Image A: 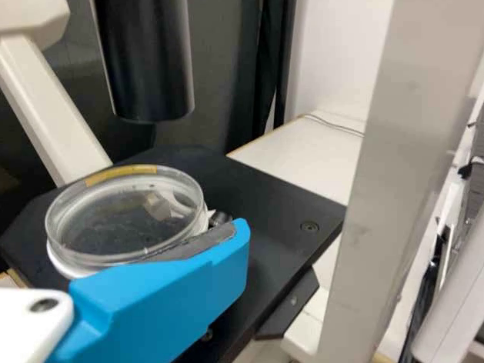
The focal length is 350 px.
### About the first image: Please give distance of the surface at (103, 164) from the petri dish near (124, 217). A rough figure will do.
9 cm

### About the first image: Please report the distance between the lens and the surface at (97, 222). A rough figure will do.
22 cm

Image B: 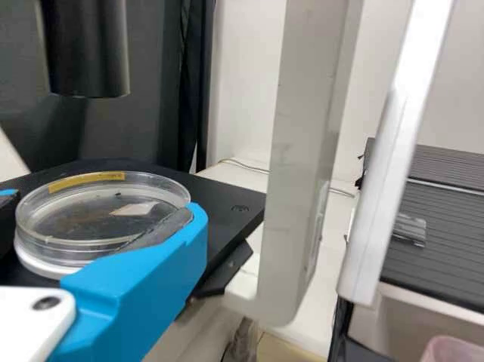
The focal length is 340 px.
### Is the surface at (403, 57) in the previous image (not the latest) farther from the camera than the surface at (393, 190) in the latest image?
No

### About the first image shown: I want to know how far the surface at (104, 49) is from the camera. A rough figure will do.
17 cm

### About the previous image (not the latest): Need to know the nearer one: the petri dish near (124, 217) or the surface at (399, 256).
The surface at (399, 256)

